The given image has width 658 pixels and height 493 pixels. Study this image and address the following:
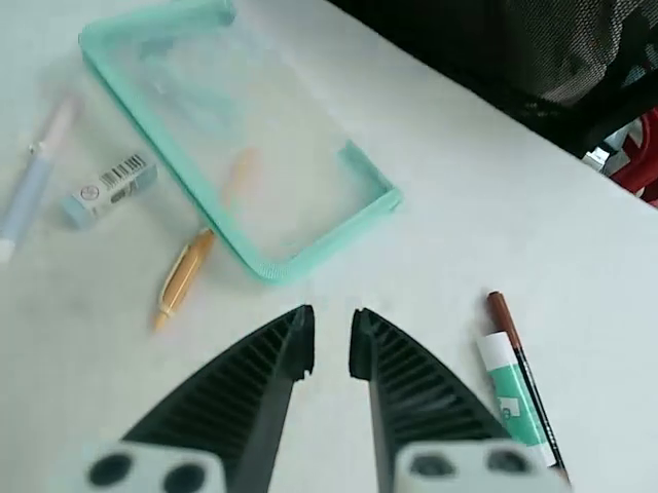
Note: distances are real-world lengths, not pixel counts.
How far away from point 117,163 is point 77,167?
0.081 ft

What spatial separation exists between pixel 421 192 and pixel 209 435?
12.17 inches

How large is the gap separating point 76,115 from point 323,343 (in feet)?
0.768

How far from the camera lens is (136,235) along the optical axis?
0.986 feet

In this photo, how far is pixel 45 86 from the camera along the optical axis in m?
0.328

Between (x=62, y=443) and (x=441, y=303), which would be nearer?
(x=62, y=443)

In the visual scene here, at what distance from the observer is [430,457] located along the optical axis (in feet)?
0.252

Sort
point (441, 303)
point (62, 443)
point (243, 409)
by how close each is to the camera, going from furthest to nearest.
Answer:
point (441, 303) > point (62, 443) > point (243, 409)

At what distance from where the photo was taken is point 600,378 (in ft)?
1.116

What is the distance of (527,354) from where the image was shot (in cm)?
33.2

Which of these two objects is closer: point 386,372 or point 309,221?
point 386,372

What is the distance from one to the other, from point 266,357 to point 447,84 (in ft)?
1.277

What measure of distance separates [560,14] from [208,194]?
0.385m

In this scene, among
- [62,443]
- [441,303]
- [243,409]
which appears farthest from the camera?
[441,303]

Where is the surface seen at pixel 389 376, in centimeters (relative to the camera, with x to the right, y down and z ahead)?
(1.1, 2.9, 10.4)

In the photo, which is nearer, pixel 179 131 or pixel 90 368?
pixel 90 368

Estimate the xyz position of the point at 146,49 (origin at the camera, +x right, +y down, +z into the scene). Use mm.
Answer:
(-152, -155, 367)

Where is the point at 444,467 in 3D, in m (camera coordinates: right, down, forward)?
(0.017, 0.036, 0.076)

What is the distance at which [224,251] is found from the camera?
311mm

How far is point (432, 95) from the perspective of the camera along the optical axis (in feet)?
1.391

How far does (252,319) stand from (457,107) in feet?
0.892

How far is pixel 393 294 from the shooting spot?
12.84 inches

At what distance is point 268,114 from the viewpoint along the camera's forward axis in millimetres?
371
